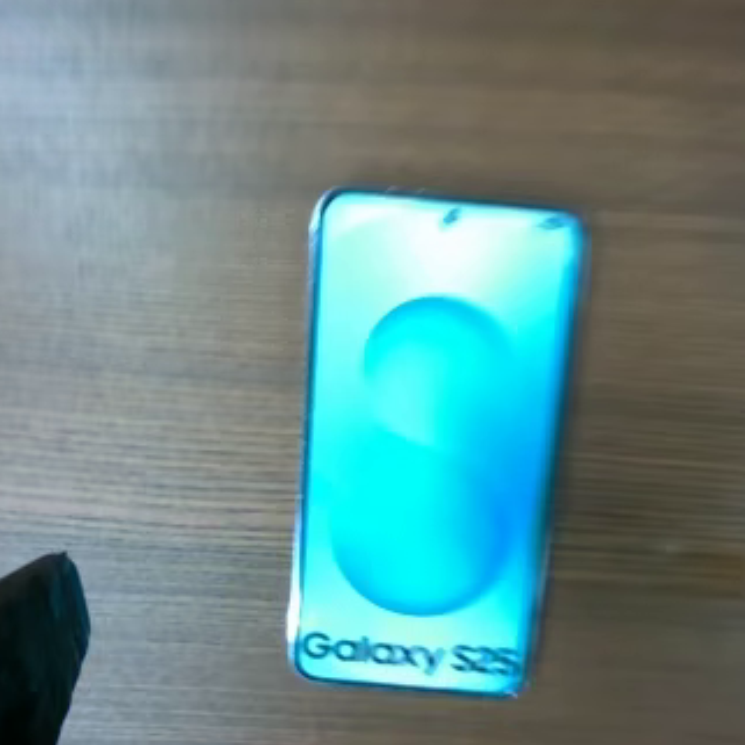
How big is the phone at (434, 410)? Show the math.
Actual span ≈ 14.3 cm
Opposite edges: (411, 686), (452, 200)
Span in pixels = sqrt((452 - 411)^2 + (686 - 200)^2) = 488 px
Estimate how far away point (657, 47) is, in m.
0.20
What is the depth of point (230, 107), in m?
0.20
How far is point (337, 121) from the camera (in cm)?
19.9
